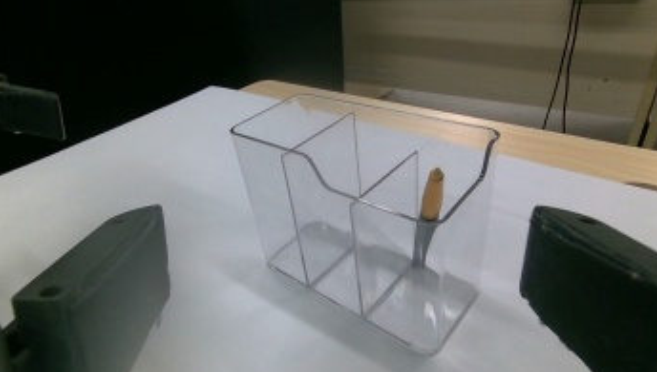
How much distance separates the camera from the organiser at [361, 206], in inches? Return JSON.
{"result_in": 7.2}

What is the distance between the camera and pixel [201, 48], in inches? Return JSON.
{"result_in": 41.4}

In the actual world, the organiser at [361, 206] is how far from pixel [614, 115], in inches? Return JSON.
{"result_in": 55.0}

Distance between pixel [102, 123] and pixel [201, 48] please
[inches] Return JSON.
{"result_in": 12.2}

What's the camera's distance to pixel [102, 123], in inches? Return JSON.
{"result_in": 36.4}

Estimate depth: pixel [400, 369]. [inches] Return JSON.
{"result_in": 8.1}

